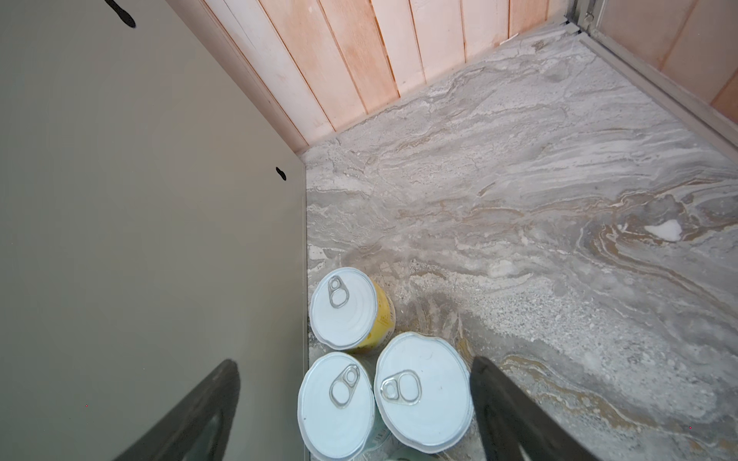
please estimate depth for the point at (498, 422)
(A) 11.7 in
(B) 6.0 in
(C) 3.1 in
C
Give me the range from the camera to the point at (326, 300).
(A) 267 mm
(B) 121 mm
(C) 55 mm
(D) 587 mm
A
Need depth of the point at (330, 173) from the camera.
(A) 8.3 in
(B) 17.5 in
B
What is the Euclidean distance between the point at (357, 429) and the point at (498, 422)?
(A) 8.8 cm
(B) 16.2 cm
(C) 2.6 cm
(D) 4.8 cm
B
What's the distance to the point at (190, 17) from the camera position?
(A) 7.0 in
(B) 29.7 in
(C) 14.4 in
C
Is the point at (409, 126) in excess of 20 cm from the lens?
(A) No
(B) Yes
B
